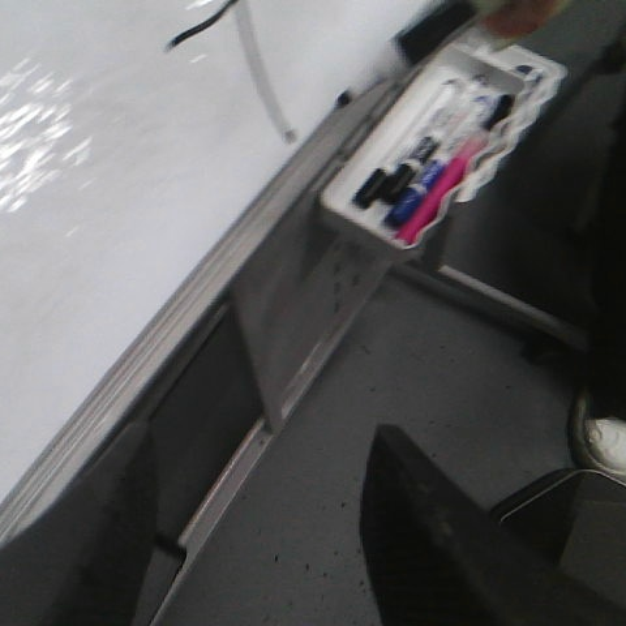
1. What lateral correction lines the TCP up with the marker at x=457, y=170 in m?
0.160 m to the right
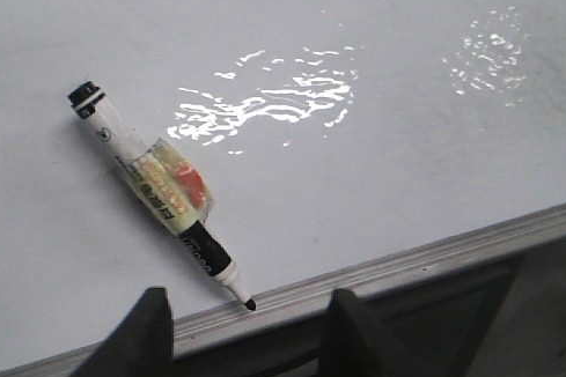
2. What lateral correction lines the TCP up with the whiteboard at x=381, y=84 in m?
0.074 m to the right
